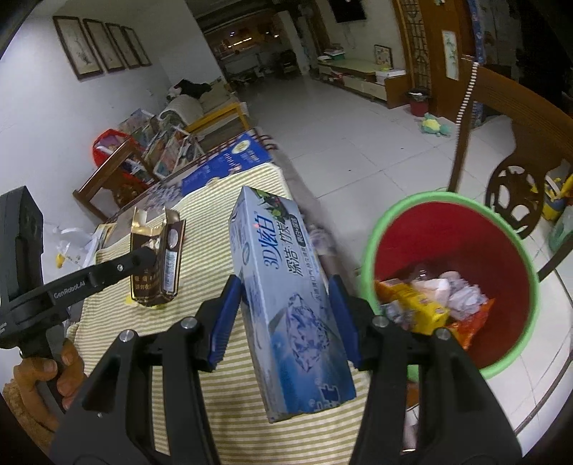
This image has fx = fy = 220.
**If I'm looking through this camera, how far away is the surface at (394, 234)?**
About 26.0 cm

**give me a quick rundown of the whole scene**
Black gripper fingers are around a blue, pouch-like item above a table with a light striped cover, and another black robot arm reaches in from the left. To the right is a round container with a green rim and red interior, holding crumpled wrappers. Behind are wooden chairs, cluttered shelves and framed pictures on the wall.

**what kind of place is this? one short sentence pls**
It's a lived-in indoor room with a tiled floor and wooden furniture.

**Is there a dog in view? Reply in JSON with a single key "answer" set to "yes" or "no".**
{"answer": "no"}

